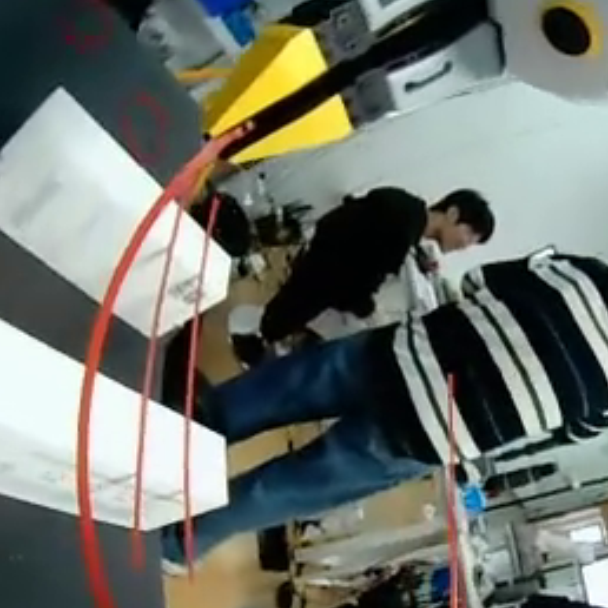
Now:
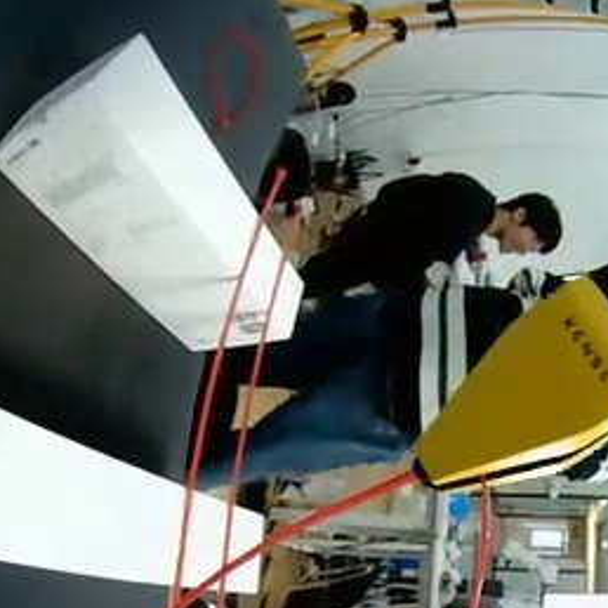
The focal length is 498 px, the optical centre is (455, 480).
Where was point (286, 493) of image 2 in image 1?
[307, 534]
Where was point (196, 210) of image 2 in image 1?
[123, 198]
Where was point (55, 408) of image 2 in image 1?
hidden
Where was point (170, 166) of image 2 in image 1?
[98, 169]
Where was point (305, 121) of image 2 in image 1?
[233, 183]
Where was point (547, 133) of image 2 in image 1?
[461, 134]
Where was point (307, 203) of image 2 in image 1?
[257, 260]
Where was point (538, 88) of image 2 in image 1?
[438, 94]
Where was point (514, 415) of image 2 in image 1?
[242, 81]
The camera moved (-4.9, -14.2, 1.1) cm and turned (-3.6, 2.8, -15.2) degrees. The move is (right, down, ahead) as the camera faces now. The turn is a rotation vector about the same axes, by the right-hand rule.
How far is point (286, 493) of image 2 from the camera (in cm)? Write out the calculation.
Same point in image 1: (307, 534)
Lens distortion: too large to triangulate
Depth ≈ 209.8 cm
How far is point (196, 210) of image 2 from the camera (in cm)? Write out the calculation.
Same point in image 1: (123, 198)
Lens distortion: too large to triangulate
Depth ≈ 24.9 cm
